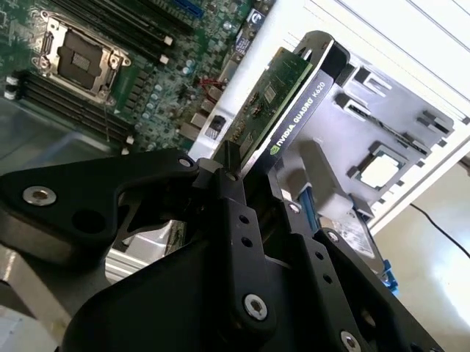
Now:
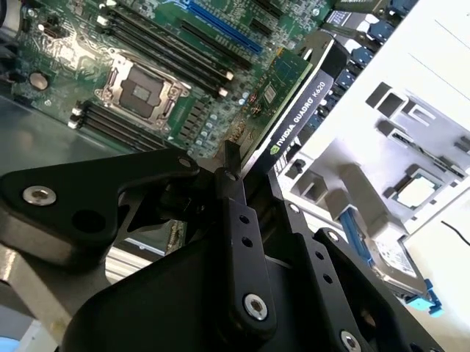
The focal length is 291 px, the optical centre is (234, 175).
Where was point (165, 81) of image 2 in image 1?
[104, 48]
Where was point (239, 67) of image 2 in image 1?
[181, 32]
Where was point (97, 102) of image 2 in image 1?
[35, 72]
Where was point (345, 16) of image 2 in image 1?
out of view
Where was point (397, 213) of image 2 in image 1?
[362, 194]
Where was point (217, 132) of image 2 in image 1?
[164, 105]
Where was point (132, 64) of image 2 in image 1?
[67, 28]
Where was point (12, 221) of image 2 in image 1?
on the gripper
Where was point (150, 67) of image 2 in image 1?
[87, 33]
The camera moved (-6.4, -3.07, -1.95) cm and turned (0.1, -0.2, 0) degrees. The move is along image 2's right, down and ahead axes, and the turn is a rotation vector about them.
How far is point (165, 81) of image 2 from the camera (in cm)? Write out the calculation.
Same point in image 1: (104, 48)
Lens distortion: small
With the camera's turn undone = (104, 48) rotated by (-0.1, 0.2, 0) degrees = (105, 49)
Parallax in x = 105 - 165 = -60 px
Pixels from centre = 105 - 234 = -129 px
Depth = (focal length * move right - pixels from centre * move ahead) / parallax = (291 * (-6.4) - (-129) * (-1.95)) / (-60) = (-1862.4 - 251.55) / (-60) = -2113.95 / (-60) = 35.2 cm
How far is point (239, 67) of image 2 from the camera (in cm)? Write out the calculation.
Same point in image 1: (181, 32)
Lens distortion: small
With the camera's turn undone = (181, 32) rotated by (-0.1, 0.2, 0) degrees = (182, 33)
Parallax in x = 182 - 239 = -57 px
Pixels from centre = 182 - 234 = -52 px
Depth = (focal length * move right - pixels from centre * move ahead) / parallax = (291 * (-6.4) - (-52) * (-1.95)) / (-57) = (-1862.4 - 101.4) / (-57) = -1963.8 / (-57) = 34.5 cm
